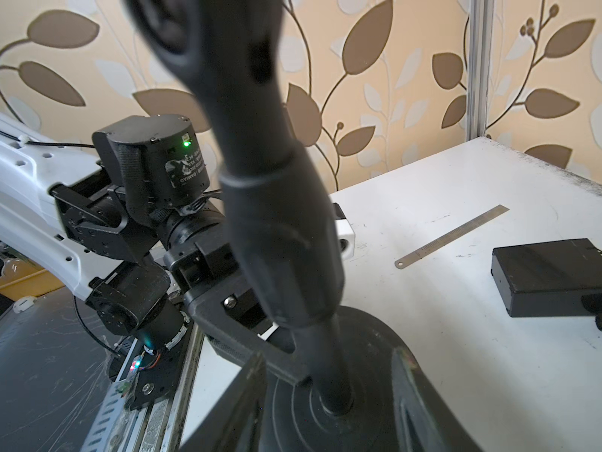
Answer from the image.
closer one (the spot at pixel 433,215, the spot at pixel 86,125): spot at pixel 433,215
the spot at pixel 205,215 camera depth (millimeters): 227
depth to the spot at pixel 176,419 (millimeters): 350
